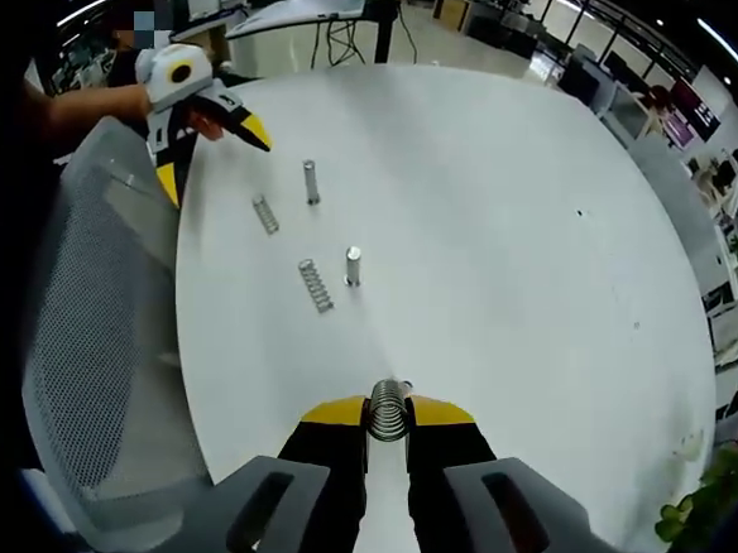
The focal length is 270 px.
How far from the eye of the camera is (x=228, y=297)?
9.52 inches

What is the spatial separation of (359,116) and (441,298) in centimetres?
31.0

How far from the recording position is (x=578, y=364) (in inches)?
9.20

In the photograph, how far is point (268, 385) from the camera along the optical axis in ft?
0.695

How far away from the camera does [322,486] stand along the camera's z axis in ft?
0.152

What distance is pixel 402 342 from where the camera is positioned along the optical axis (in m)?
0.236

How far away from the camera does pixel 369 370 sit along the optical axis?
0.224 m

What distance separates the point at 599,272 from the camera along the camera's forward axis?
291mm

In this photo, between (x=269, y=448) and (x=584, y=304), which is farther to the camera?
(x=584, y=304)

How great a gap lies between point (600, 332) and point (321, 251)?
1.220ft

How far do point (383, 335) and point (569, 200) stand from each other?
15.16 inches

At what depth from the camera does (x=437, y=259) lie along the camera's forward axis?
27.3 centimetres

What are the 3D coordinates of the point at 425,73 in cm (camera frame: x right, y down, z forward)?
(12.2, -45.9, 46.6)

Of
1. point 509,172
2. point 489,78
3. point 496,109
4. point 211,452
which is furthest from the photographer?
point 489,78

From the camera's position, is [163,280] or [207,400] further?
[163,280]

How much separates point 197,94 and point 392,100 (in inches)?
12.79

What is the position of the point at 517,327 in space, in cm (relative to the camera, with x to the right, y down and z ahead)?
(15.7, 5.4, 24.8)

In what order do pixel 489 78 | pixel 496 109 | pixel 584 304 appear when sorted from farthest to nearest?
pixel 489 78 > pixel 496 109 > pixel 584 304

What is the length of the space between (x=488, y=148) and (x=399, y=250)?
0.258 metres

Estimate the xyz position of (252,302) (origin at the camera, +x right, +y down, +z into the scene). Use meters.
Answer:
(-0.114, 0.025, 0.242)

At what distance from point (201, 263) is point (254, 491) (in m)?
0.274

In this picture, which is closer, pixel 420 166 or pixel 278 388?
pixel 278 388

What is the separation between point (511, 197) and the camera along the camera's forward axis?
1.062ft
